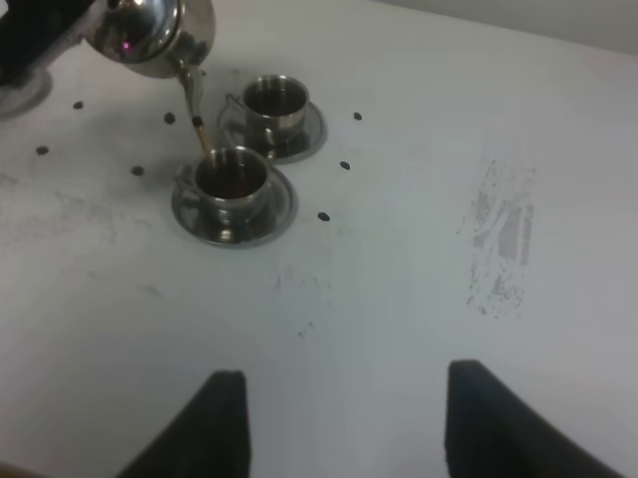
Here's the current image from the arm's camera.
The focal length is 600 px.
What depth does the camera see the teapot at (160,30) at?
A. 7 inches
B. 14 inches
B.
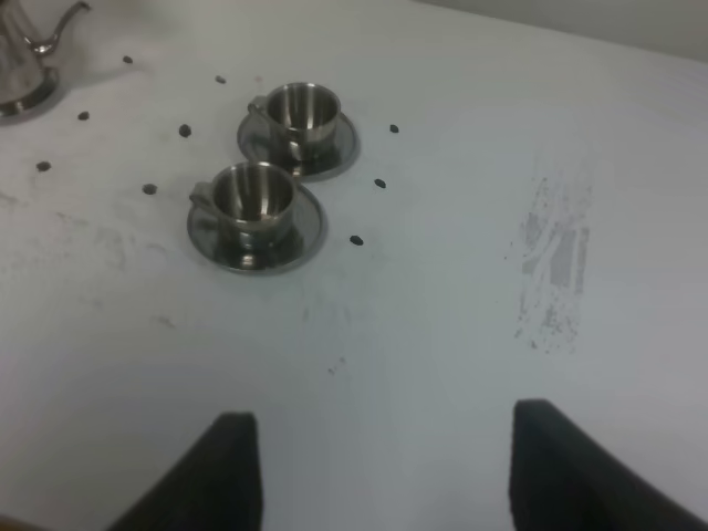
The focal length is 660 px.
What depth does the camera see the teacups at (251,197) at?
A. 28 inches
B. 18 inches
B.
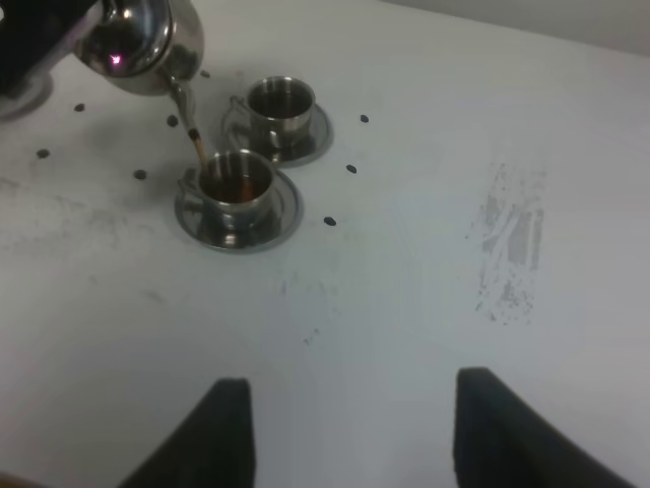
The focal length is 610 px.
What depth does the camera see the stainless steel teapot at (143,41) at?
A. 14 inches
B. 7 inches
A.
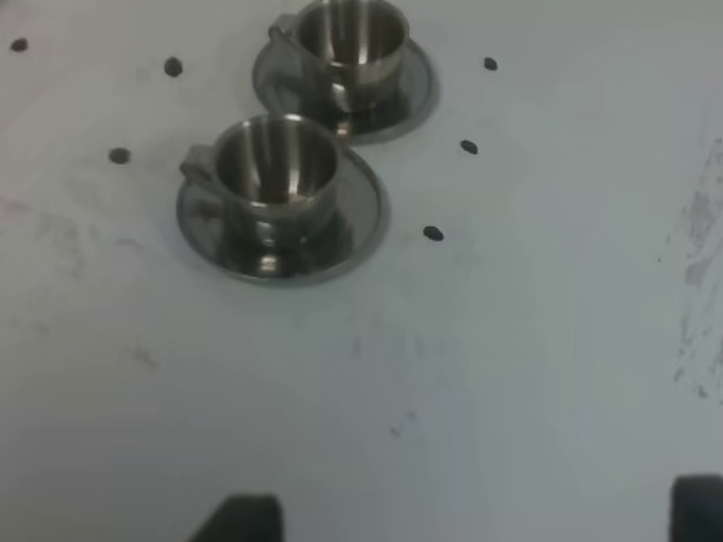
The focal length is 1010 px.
What depth does the camera see the cups at (280,170) at?
A. 9 inches
B. 19 inches
B.
